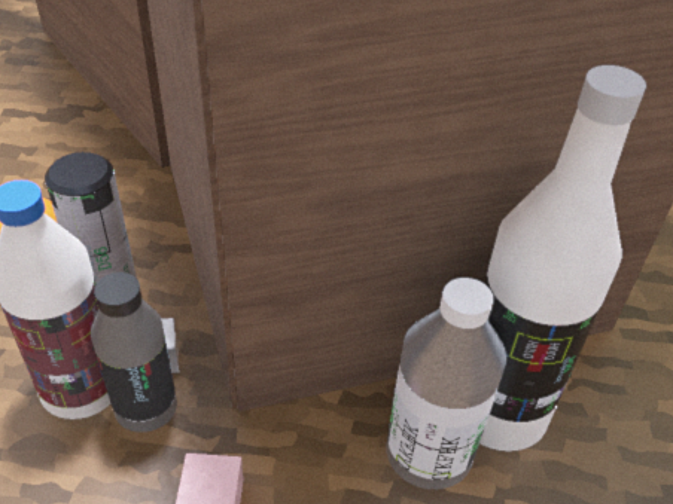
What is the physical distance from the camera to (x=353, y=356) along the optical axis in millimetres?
607

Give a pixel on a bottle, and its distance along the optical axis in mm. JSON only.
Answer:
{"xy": [445, 388], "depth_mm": 487}

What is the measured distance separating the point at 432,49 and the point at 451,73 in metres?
0.02

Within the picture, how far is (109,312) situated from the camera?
0.51m

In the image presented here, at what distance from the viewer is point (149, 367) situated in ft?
1.80

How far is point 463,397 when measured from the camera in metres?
0.49

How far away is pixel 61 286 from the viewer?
0.51 m

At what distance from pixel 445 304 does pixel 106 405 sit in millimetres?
299

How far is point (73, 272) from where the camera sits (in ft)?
1.70

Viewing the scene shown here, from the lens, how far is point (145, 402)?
1.872 ft

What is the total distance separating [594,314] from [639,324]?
8.70 inches

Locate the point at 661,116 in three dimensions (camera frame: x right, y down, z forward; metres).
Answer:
(0.212, -0.087, 0.524)

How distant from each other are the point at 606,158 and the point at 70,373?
0.39m

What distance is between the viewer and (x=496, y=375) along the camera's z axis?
1.625 ft

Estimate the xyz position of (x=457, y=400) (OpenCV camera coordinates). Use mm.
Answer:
(77, 95, 493)
